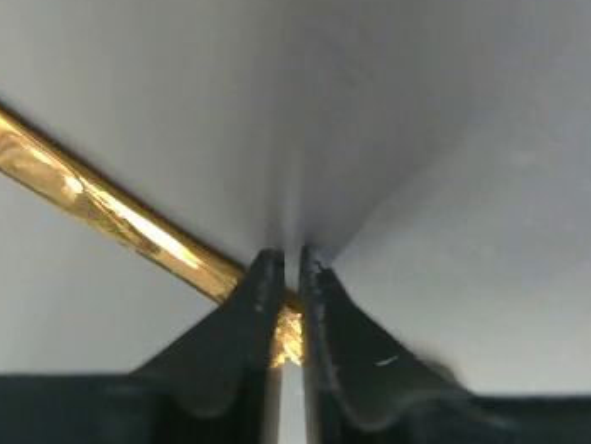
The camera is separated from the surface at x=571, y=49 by one hundred seven millimetres.
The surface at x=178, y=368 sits eighty-two millimetres from the camera.
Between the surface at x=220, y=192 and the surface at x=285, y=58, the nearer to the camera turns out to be the surface at x=285, y=58.
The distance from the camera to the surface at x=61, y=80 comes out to one hundred thirty-four millimetres.
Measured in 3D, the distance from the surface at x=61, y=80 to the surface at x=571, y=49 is ninety-seven millimetres.
